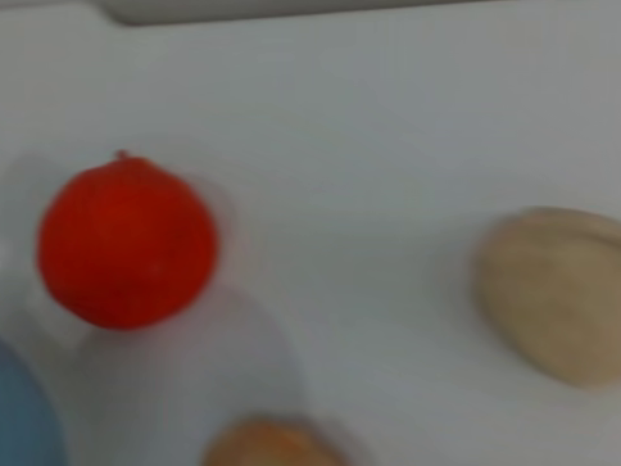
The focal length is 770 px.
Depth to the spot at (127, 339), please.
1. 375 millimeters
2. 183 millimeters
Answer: 1
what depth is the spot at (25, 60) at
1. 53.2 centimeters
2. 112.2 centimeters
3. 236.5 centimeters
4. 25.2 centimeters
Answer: 1
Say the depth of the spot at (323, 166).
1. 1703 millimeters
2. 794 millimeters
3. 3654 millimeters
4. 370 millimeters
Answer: 4
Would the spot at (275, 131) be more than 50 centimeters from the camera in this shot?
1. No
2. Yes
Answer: 1
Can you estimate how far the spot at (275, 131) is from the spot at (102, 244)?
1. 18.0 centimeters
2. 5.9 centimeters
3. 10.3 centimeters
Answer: 3
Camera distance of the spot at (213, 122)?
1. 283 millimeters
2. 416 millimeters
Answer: 2
